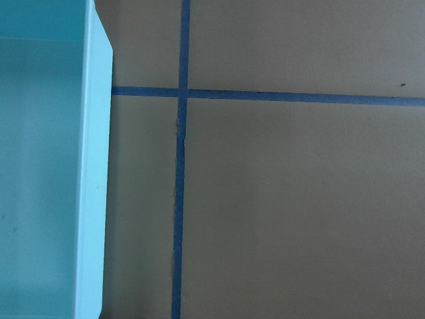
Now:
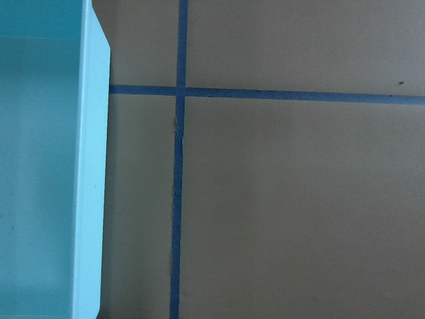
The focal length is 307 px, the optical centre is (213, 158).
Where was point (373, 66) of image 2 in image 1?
[375, 67]
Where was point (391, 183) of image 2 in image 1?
[393, 185]
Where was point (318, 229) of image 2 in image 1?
[320, 231]
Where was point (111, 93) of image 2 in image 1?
[113, 94]
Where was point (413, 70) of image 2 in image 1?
[415, 72]
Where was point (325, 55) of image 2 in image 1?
[327, 57]
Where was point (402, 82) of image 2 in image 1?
[403, 84]
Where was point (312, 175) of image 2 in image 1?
[314, 177]
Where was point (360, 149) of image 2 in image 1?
[362, 150]
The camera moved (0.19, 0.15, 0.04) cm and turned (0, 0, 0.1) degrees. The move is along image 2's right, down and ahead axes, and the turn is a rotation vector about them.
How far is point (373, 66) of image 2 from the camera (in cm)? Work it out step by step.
Same point in image 1: (375, 67)
Lens distortion: small
Without the rotation = (375, 67) rotated by (0, 0, -0.1) degrees = (375, 67)
Shift in x = 375 - 373 = 2 px, too small to triangulate
Depth by eye ≈ 36.5 cm
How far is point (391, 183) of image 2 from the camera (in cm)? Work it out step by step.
Same point in image 1: (393, 185)
Lens distortion: small
Without the rotation = (393, 185) rotated by (0, 0, -0.1) degrees = (393, 185)
Shift in x = 393 - 391 = 2 px, too small to triangulate
Depth by eye ≈ 36.2 cm
